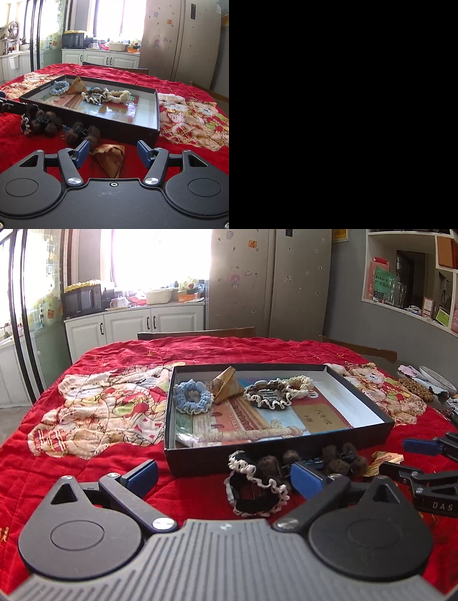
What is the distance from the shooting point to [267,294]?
1.314m

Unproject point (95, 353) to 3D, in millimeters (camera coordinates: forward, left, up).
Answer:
(534, 393, 173)

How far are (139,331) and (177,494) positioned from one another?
1.797 m

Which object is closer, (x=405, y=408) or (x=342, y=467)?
(x=342, y=467)

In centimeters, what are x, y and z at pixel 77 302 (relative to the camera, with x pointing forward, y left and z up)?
(140.5, 136.7, 99.2)

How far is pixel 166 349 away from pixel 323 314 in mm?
1406

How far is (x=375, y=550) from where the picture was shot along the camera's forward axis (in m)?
0.039

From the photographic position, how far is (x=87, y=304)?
4.708ft

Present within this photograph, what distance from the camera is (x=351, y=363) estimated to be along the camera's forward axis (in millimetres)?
546

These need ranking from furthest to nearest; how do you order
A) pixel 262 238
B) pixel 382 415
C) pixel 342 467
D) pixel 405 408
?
pixel 262 238, pixel 405 408, pixel 382 415, pixel 342 467

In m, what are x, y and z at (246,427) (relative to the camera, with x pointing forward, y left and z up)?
(0.284, -0.026, -0.023)

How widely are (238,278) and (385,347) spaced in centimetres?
104.3

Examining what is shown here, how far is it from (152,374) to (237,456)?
0.301 m

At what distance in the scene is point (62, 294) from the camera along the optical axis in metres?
1.335

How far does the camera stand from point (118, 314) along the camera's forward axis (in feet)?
5.062

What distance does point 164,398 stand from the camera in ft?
1.152

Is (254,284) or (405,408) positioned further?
(254,284)

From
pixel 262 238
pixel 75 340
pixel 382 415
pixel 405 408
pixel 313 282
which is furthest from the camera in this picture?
pixel 75 340

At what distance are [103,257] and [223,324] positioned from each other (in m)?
1.582

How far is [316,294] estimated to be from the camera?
1.332 m

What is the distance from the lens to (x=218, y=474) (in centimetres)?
22.4

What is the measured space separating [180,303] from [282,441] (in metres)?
1.734

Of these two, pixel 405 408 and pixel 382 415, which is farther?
pixel 405 408
